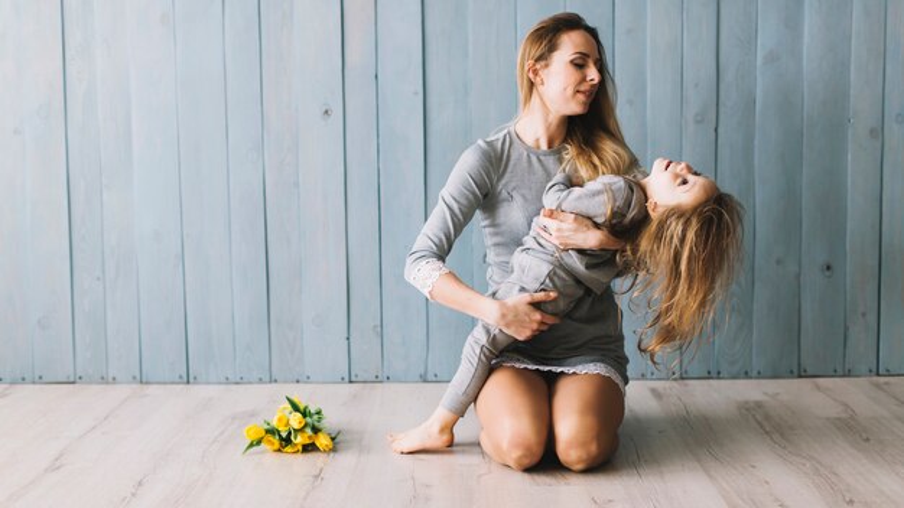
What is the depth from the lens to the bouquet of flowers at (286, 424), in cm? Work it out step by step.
Opposite edges: (244, 433), (338, 433)
Physical size parallel to the image plane ≈ 22.2 cm
Size in pixels = 338 - 244 = 94 px
Focal length ≈ 1050 px
Distance = focal length * physical size / size in pixels = 1050 * 22.2 / 94 = 248.0 cm
